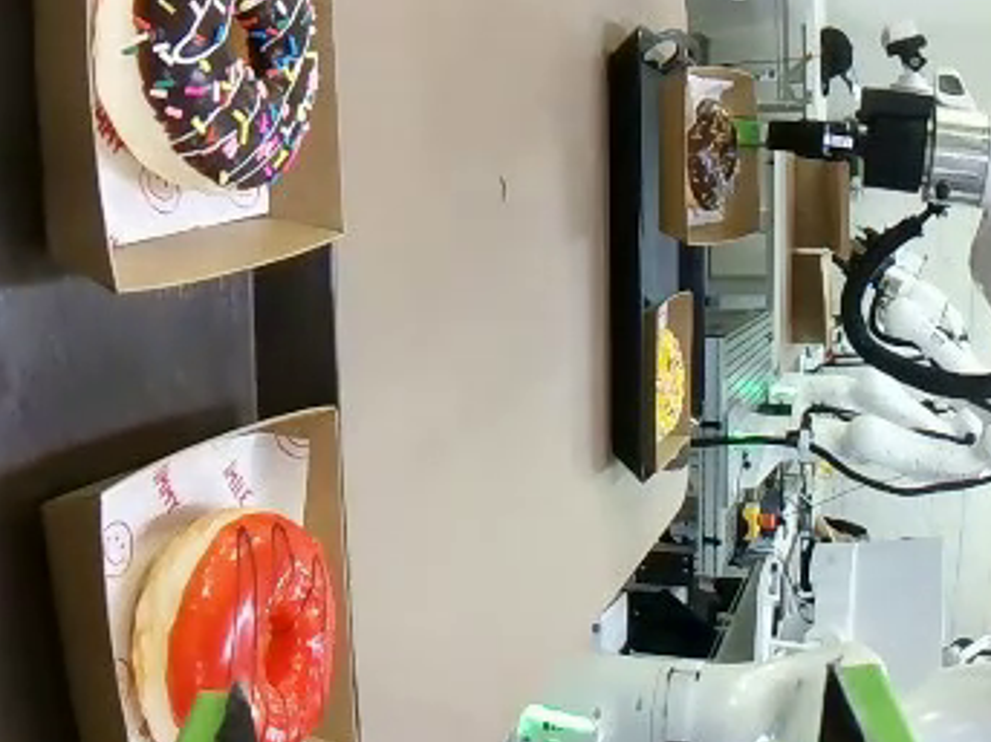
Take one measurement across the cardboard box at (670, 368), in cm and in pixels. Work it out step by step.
True size ≈ 15.7 cm
Opposite edges: (670, 298), (670, 463)
Size in pixels = 463 - 298 = 165 px
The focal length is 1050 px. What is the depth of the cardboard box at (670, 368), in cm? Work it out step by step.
Depth = focal length * true size / size in pixels = 1050 * 15.7 / 165 = 99.9 cm
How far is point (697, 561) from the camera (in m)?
2.52
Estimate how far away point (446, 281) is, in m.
0.57
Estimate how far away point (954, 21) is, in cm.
405.4
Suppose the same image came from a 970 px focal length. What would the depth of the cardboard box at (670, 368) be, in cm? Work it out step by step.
Depth = focal length * true size / size in pixels = 970 * 15.7 / 165 = 92.3 cm
